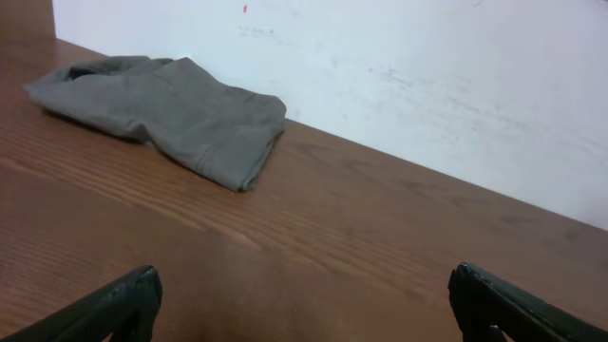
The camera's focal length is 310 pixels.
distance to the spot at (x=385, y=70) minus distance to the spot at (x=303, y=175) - 9 cm
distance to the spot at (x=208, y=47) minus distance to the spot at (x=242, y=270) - 28 cm
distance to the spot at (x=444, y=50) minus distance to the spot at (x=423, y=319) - 21 cm
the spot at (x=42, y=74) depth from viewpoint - 47 cm
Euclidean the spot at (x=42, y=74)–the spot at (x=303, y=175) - 43 cm
